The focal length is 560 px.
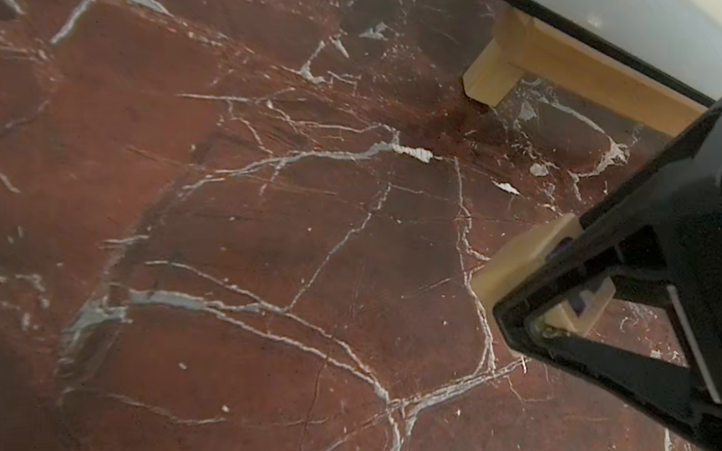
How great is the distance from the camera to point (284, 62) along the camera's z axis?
0.766ft

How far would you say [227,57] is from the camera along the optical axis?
223mm

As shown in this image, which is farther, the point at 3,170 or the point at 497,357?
the point at 497,357

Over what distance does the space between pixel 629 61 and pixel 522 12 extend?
0.239ft

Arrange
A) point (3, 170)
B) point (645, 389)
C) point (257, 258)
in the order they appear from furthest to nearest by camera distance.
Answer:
point (257, 258) → point (3, 170) → point (645, 389)

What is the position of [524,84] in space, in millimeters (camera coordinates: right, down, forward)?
(91, -73, 297)

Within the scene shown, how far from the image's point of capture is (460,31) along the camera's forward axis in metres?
0.28

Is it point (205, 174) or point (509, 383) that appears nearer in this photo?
point (205, 174)

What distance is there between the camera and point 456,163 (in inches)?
10.20

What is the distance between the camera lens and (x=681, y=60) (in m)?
0.27

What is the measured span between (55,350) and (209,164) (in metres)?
0.07

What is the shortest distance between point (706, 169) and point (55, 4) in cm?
20.1

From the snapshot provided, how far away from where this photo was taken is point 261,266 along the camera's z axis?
0.673 feet

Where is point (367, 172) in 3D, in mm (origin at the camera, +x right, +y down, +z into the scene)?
(5, -21, 236)

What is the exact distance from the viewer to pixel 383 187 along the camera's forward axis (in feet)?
0.78

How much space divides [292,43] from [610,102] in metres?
0.15

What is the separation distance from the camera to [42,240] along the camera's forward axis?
7.08 inches

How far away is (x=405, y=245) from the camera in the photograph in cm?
23.3

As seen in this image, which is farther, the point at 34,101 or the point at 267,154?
the point at 267,154

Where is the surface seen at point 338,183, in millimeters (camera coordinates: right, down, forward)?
(-7, -16, 228)

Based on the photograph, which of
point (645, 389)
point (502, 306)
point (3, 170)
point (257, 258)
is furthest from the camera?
point (257, 258)

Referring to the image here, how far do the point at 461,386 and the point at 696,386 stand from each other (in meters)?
0.12

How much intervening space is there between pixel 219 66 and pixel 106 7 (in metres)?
0.04
